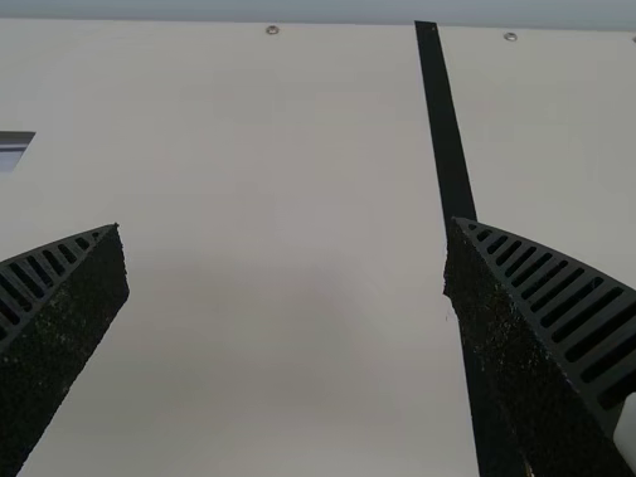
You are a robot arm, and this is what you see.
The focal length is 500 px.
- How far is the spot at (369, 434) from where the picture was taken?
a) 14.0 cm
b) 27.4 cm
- b
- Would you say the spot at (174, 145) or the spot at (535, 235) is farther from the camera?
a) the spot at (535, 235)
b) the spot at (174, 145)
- b
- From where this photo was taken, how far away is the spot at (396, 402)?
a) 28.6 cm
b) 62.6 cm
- a
